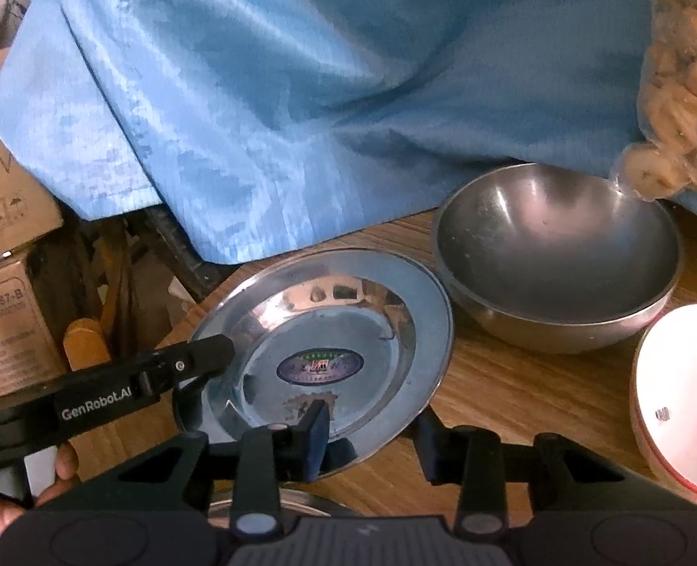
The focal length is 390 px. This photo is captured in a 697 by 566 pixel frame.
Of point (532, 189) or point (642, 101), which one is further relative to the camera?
point (532, 189)

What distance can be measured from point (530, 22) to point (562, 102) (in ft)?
0.20

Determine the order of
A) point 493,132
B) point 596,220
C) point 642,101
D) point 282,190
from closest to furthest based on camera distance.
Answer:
point 642,101
point 596,220
point 493,132
point 282,190

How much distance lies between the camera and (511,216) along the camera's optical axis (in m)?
0.19

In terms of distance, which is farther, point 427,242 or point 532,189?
point 427,242

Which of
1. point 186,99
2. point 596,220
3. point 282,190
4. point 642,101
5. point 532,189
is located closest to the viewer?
point 642,101

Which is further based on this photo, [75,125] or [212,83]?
[212,83]

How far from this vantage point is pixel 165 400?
0.23 m

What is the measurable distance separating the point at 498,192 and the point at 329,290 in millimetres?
109

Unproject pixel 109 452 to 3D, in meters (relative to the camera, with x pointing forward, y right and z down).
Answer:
(0.216, -0.173, 0.114)

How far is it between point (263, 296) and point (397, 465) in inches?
4.80

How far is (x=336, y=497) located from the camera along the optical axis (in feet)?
0.50

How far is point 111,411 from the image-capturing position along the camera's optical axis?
4.94 inches

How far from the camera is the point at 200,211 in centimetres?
26.9

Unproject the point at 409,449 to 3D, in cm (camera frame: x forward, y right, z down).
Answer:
(16.0, 2.7, 7.5)

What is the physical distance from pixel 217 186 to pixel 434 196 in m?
0.16

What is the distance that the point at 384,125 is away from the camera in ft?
0.88

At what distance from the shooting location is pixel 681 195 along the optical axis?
0.11m

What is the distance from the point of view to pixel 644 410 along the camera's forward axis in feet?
0.33

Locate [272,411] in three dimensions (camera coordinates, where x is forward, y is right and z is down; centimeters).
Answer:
(17.4, -3.7, 6.1)

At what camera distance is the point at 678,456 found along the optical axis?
0.331 feet

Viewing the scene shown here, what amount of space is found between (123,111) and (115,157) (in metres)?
0.03

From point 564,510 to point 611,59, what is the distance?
24.4 centimetres
